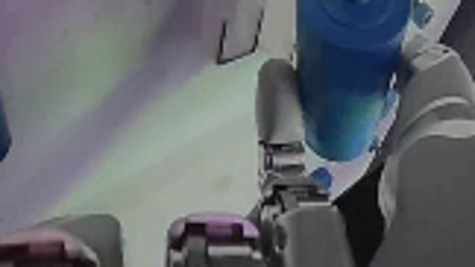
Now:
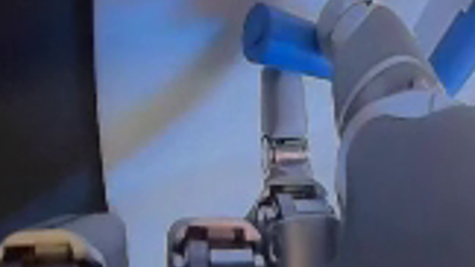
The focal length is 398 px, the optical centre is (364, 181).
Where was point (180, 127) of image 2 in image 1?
[10, 192]
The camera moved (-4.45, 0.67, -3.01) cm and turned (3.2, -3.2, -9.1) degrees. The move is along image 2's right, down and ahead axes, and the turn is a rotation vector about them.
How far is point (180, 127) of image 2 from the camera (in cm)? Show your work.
Match in image 1: (10, 192)
Lens distortion: too large to triangulate
Depth: about 14.0 cm
